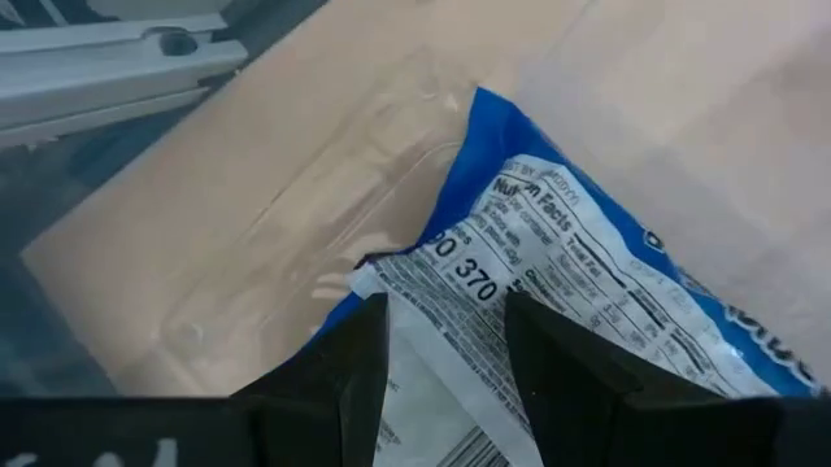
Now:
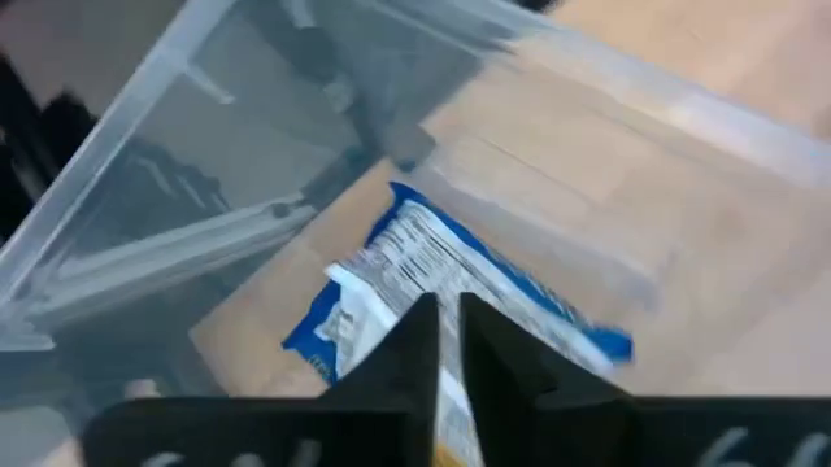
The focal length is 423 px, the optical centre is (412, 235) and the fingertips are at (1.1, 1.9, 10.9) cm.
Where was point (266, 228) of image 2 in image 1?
[148, 71]
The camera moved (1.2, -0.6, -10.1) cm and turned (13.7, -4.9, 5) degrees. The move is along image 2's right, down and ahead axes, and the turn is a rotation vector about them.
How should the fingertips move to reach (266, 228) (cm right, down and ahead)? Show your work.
In image 1: (148, 71)
Lens distortion: small
Corrected for the turn = (148, 71) rotated by (-13.7, 4.9, -5) degrees = (200, 203)
Parallax in x = 200 - 266 = -66 px
Pixels from centre = 200 - 412 = -212 px
Depth = (focal length * move right - pixels from centre * move ahead) / parallax = (423 * 1.2 - (-212) * (-10.1)) / (-66) = (507.6 - 2141.2) / (-66) = -1633.6 / (-66) = 24.8 cm
Right of the camera = (x - centre x) * depth / focal length = (266 - 412) * 24.8 / 423 = -8.6 cm
Down from the camera = (y - centre y) * depth / focal length = (228 - 235) * 24.8 / 423 = -0.4 cm
From the fingertips = (right, down, depth) - fingertips = (-8.6, -0.4, 24.8) - (1.1, 1.9, 10.9) = (-9.7, -2.3, 13.9) cm
Between the fingers? no
